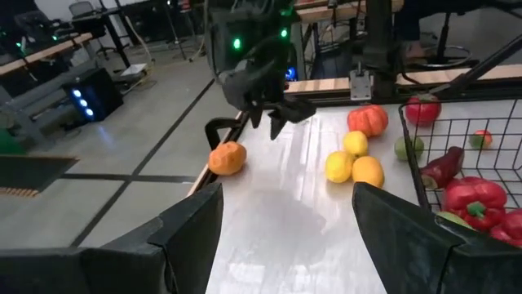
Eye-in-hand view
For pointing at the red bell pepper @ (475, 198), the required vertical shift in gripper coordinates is down.
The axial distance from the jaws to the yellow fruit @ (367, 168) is 30.8 centimeters.
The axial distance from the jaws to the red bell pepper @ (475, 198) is 20.3 centimeters.
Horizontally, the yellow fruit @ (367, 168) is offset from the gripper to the right.
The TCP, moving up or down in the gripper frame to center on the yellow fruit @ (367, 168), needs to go 12.5 centimeters down.
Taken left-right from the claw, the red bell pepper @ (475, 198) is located 26.6 centimeters right.
